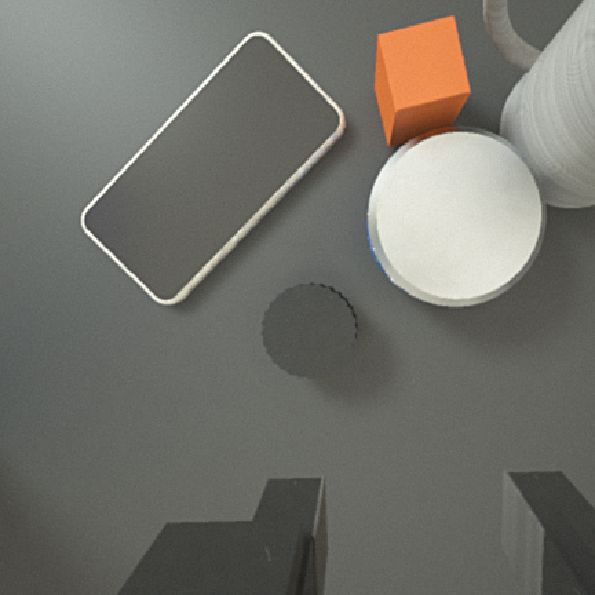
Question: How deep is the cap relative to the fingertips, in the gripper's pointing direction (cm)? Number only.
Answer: 13.0

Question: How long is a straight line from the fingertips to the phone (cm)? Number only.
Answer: 19.9

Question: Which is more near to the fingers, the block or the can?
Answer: can

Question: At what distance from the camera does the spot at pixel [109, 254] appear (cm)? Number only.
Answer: 23.0

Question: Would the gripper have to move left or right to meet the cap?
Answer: left

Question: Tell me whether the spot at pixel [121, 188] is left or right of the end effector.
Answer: left

